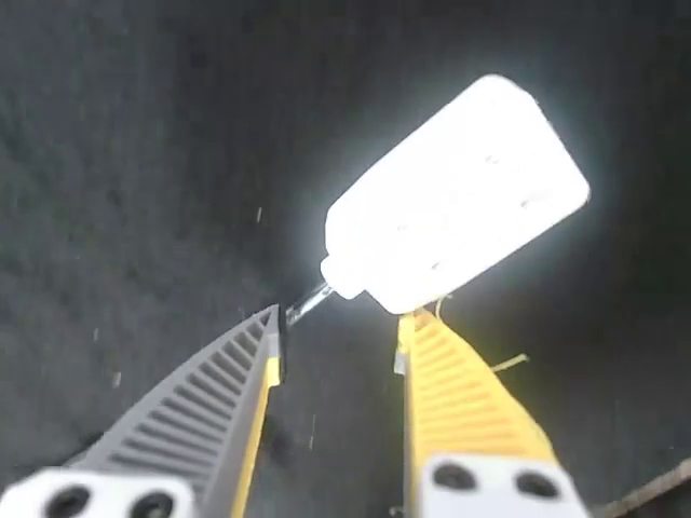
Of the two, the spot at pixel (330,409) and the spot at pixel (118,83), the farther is the spot at pixel (330,409).
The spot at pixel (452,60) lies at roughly 11.2 centimetres from the camera.
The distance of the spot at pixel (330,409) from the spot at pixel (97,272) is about 7.8 centimetres.
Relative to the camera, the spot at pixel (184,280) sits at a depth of 13.4 centimetres.
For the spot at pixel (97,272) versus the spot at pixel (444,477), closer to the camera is the spot at pixel (444,477).
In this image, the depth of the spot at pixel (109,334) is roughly 14.0 centimetres.
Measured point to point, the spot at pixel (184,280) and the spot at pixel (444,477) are 8.6 centimetres apart.
